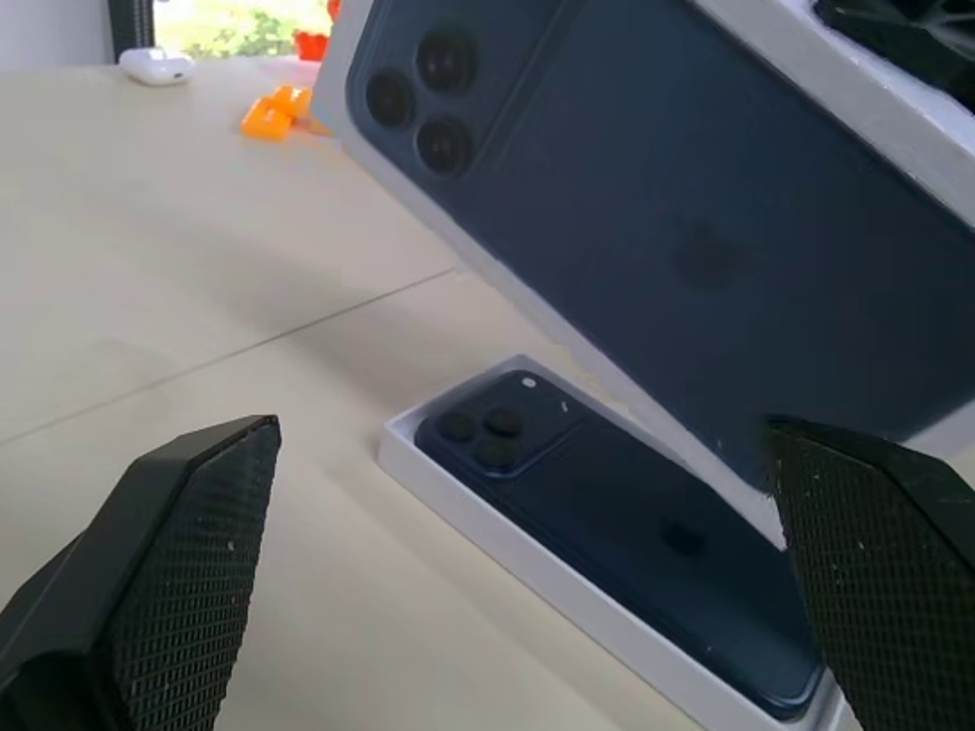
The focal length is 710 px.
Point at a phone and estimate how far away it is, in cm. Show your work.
Position in the image: (534, 121)
Endpoints: (573, 326), (778, 74)
Span in pixels = √((778 - 573)² + (326 - 74)²) = 325 px
True span ≈ 7.0 cm
Distance = focal length · true span / span in pixels = 710 · 7.0 / 325 = 15.3 cm
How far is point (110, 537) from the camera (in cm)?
6.5
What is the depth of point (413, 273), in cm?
37.1
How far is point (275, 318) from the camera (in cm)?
31.4
